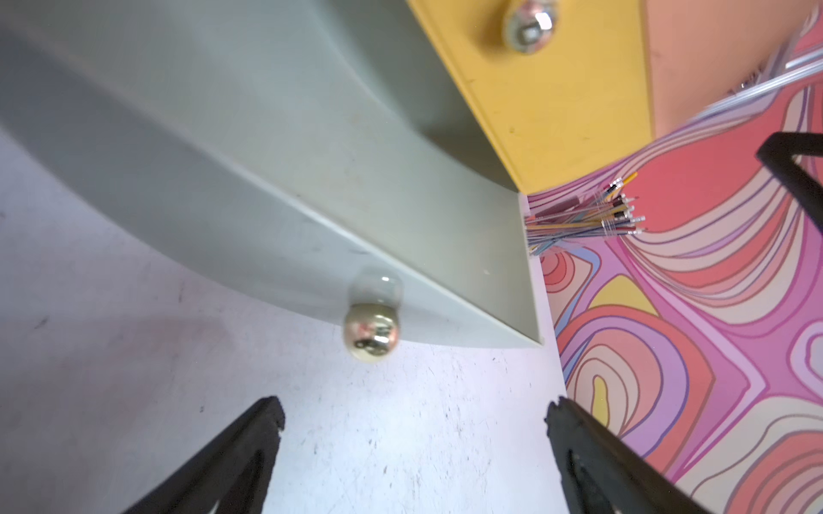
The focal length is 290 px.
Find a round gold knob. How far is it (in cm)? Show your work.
Location: (373, 322)
Edge pixels: (343, 332), (398, 332)
Span in the image = 398 - 343 = 55 px
True span ≈ 2.1 cm
Depth = focal length * true span / span in the image = 290 * 2.1 / 55 = 11.1 cm
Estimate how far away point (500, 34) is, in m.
0.126
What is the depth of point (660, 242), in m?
0.577
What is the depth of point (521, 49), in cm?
12.4
